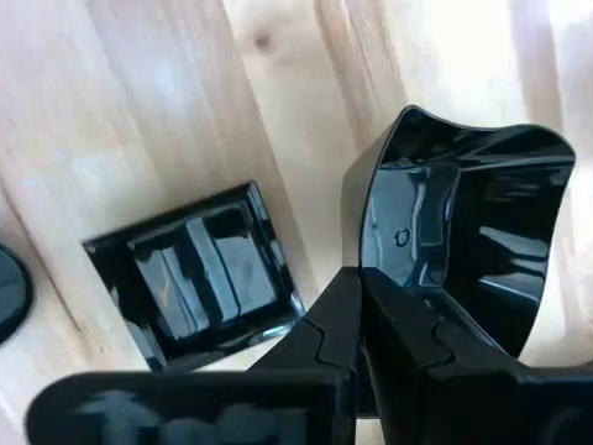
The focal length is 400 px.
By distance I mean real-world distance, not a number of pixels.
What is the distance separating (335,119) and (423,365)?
0.387ft

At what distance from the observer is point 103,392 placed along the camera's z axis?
3.6 cm

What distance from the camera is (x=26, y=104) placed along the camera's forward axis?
0.145 meters

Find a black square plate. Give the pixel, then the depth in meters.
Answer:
(205,278), 0.164 meters

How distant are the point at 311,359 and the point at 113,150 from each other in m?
0.123

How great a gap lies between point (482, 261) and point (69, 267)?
15.3 centimetres

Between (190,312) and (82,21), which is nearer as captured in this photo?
(82,21)

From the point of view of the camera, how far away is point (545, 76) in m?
0.170

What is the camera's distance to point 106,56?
14.5 cm

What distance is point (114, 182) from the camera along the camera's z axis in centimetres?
15.5

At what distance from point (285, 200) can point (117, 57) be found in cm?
7.8

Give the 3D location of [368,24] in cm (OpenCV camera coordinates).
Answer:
(2.8, -7.7, 15.4)

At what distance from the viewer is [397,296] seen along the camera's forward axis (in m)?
0.088

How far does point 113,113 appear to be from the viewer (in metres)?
0.149

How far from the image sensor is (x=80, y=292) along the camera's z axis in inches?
6.40

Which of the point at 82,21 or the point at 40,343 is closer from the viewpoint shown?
the point at 82,21

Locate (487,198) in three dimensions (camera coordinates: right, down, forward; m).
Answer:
(0.068, -0.009, 0.138)
